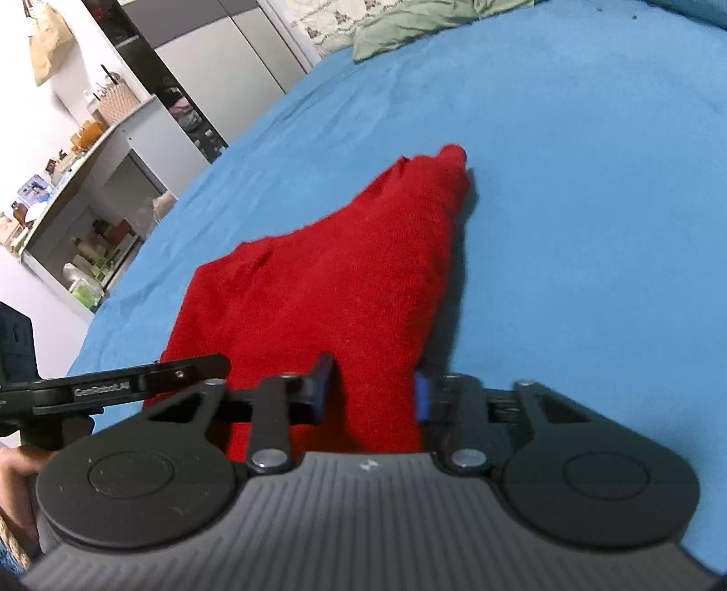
What's the distance between the point at [515, 109] and the point at [617, 215]? Measure in centimetres. -> 18.2 centimeters
How far would I have to move to get from the point at [562, 195] to the point at [216, 113] in a straight line? Measure in centimetres. -> 130.5 centimeters
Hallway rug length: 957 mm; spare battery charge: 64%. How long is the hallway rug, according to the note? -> 957 mm
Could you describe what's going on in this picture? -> A red cloth is bunched up and standing in a peaked shape on a blue surface that looks like a bed, with the black and grey parts of a gripper in front of it. At the left edge a hand is visible near a black bar-like device. In the background are a cluttered white desk or shelf, some cabinets and pale fabric at the far end of the blue surface.
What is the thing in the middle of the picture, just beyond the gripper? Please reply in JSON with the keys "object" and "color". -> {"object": "cloth", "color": "red"}
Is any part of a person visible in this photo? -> Yes, a hand at the left edge.
need distance the point at [265, 59] to the wicker basket at [117, 101]
Measure in centimetres. -> 82.3 centimeters
